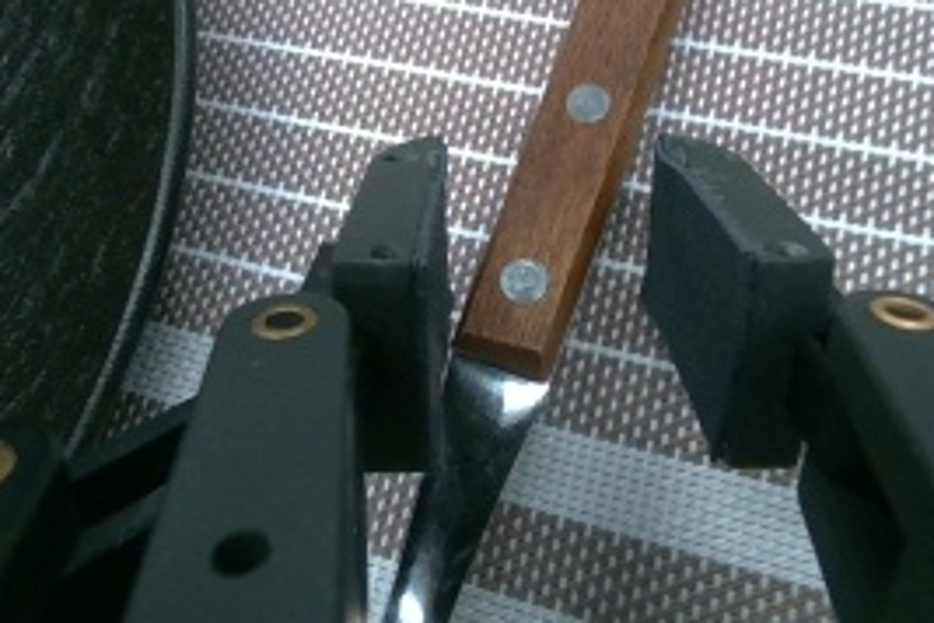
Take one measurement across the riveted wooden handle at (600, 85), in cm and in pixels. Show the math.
Actual span ≈ 1.3 cm
Endpoints: (555, 69), (650, 104)
Span in the image = √((650 − 555)² + (104 − 69)²) = 101 px
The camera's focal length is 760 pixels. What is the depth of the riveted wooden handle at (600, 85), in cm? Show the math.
Depth = focal length × actual span / span in the image = 760 × 1.3 / 101 = 9.8 cm
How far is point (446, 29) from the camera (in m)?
0.127
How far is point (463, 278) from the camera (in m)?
0.105
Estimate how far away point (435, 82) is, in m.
0.124
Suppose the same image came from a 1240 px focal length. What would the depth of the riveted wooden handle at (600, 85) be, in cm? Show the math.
Depth = focal length × actual span / span in the image = 1240 × 1.3 / 101 = 16.0 cm
